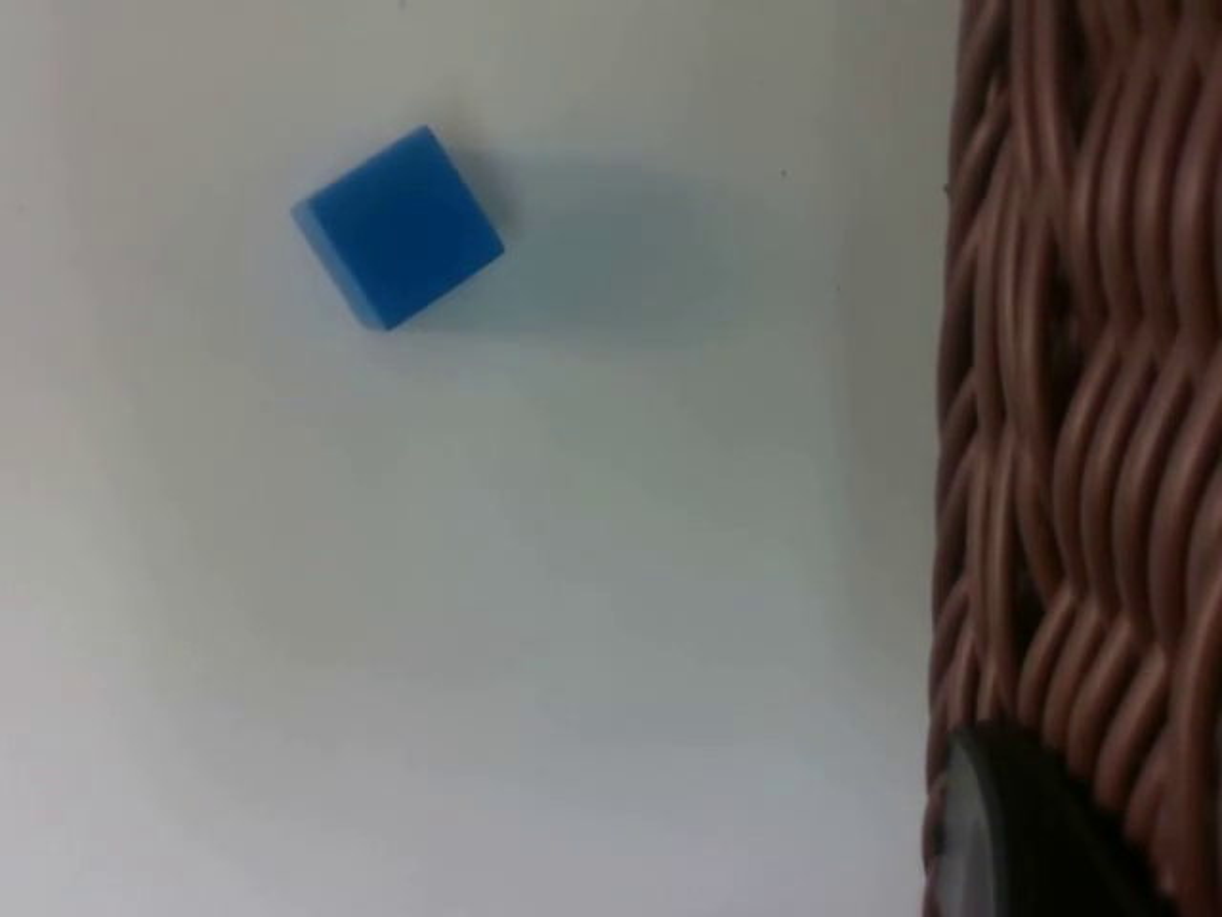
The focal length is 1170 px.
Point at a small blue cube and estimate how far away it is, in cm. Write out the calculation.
Pixel: (398, 228)
Edge pixels: (331, 275), (469, 186)
Size in pixels = √((469 − 331)² + (275 − 186)²) = 164 px
Actual size ≈ 3.5 cm
Depth = focal length × actual size ÷ size in pixels = 1170 × 3.5 ÷ 164 = 25.0 cm
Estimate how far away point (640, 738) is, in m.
0.299
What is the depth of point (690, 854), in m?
0.307
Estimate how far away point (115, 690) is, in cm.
25.4
